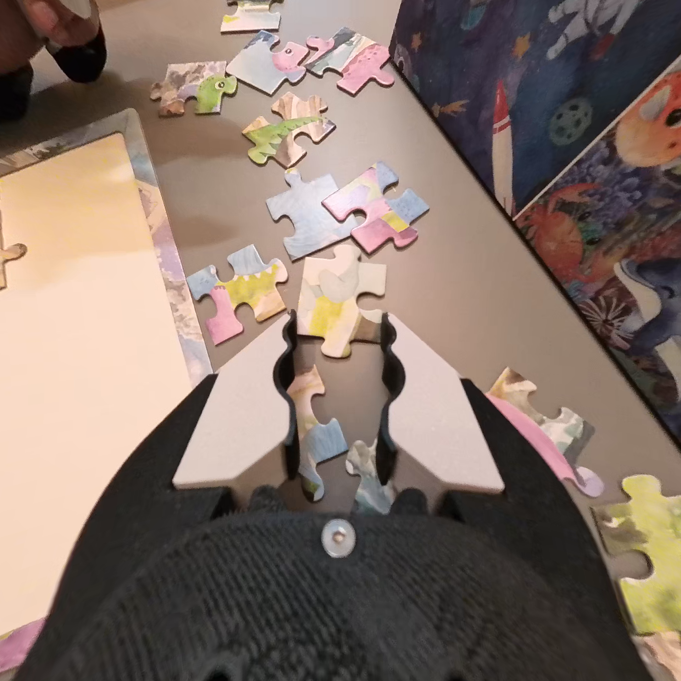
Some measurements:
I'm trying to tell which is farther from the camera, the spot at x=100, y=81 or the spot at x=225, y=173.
the spot at x=100, y=81

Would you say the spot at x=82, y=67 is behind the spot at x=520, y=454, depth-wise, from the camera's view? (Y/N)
Y

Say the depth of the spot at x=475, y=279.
15.7 cm

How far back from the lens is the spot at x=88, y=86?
21.6 cm

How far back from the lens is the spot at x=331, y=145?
18.7 cm

